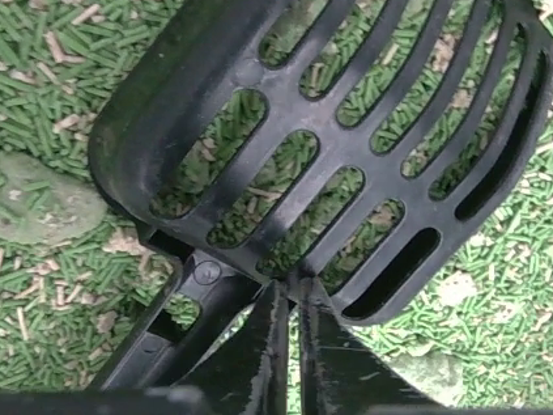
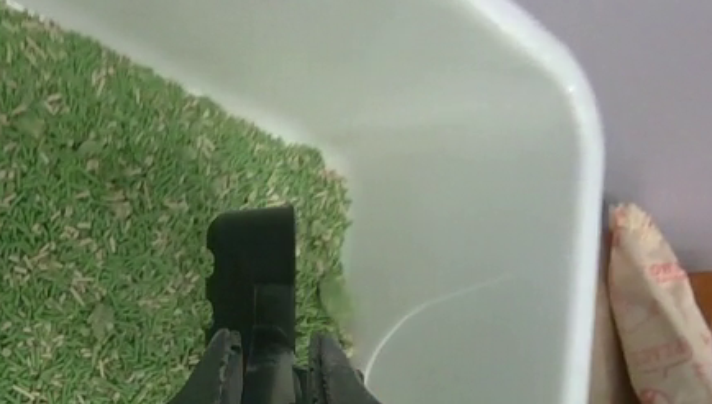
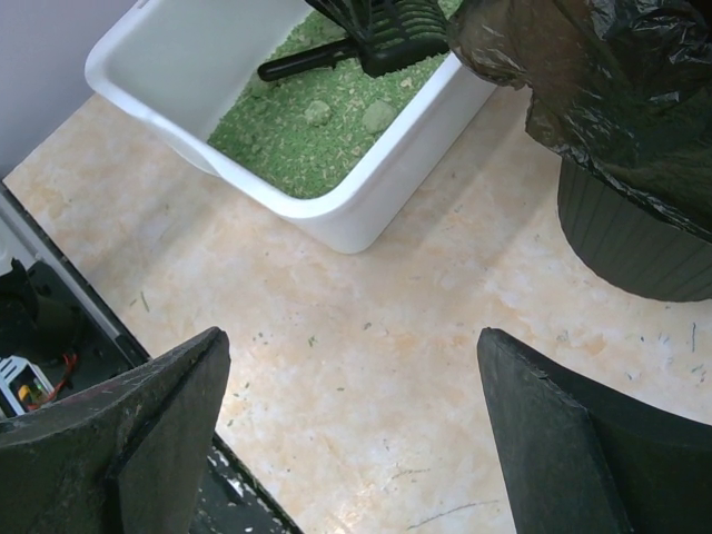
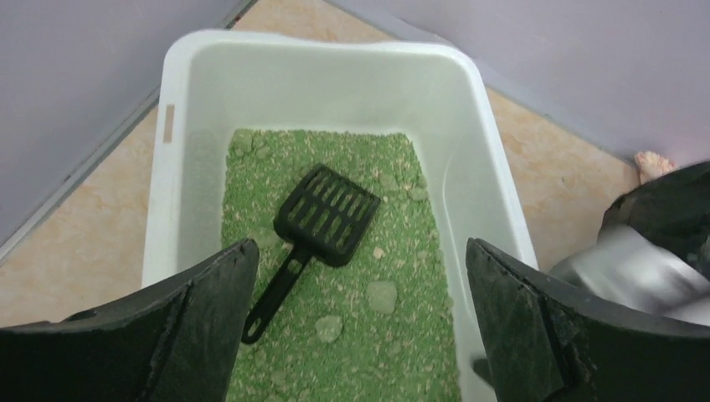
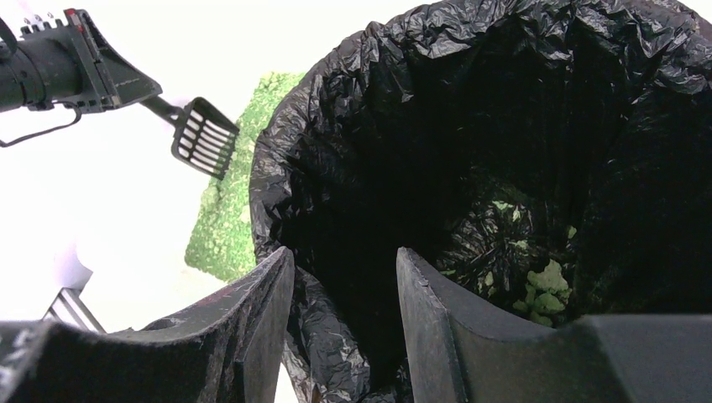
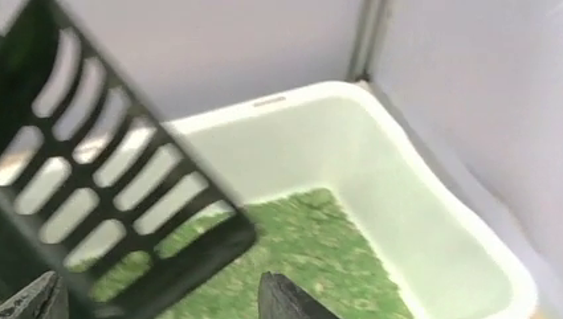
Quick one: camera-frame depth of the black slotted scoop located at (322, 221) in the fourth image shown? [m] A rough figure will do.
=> 0.41
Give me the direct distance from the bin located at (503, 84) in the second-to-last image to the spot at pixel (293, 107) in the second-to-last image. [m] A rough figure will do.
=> 0.14
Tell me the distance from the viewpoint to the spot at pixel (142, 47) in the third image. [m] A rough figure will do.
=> 0.47
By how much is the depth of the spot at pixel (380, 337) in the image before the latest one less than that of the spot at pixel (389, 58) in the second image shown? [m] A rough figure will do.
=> 0.12
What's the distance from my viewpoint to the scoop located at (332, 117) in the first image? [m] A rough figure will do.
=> 0.13
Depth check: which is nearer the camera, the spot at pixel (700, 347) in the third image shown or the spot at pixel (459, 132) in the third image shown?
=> spot at pixel (700, 347) in the third image shown
